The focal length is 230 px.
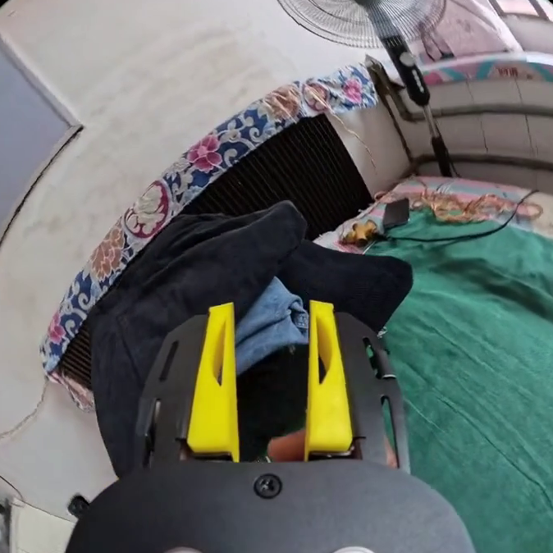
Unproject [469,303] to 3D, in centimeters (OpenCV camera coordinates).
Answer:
(41.5, 4.2, 39.1)

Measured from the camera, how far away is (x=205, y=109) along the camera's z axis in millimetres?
727

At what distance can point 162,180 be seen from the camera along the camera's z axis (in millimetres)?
648

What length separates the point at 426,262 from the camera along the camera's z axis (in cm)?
53.4

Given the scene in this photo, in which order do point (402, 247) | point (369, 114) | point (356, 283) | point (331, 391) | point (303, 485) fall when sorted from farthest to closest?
point (369, 114) > point (402, 247) > point (356, 283) > point (331, 391) > point (303, 485)

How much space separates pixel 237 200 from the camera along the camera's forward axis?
75.2 cm

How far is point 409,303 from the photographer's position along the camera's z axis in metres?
0.492

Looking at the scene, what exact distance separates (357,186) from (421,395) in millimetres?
831

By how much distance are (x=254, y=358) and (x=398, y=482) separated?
0.692 feet

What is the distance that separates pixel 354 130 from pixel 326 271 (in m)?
0.875

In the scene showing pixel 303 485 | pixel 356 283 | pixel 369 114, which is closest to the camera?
pixel 303 485

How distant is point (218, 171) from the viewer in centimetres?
69.3

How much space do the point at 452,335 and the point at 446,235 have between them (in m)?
0.295

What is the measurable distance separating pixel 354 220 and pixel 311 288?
581 millimetres

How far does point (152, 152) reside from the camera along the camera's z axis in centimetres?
70.5

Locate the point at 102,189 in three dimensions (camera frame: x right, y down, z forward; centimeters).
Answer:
(-61.8, -33.7, 67.3)

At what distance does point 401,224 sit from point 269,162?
479mm

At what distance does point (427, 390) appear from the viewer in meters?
0.335

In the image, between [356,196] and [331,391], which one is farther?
[356,196]

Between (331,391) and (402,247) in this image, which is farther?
(402,247)

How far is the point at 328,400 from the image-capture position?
2.63 inches

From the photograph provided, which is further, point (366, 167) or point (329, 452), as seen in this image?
point (366, 167)

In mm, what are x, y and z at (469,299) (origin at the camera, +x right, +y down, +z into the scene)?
(420, 33, 397)
